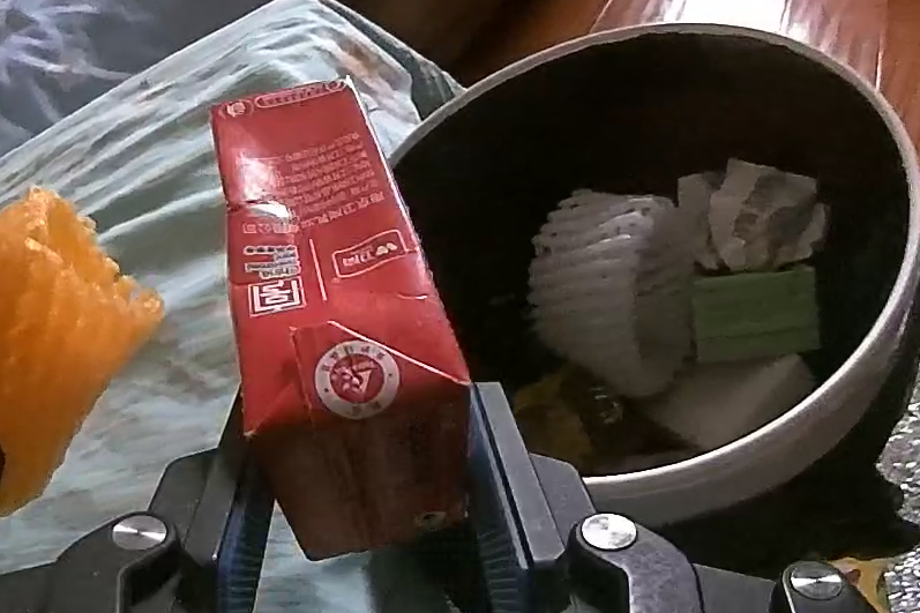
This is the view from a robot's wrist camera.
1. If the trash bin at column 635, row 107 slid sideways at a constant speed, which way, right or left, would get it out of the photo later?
Left.
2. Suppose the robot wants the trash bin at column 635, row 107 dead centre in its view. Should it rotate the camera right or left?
Right.
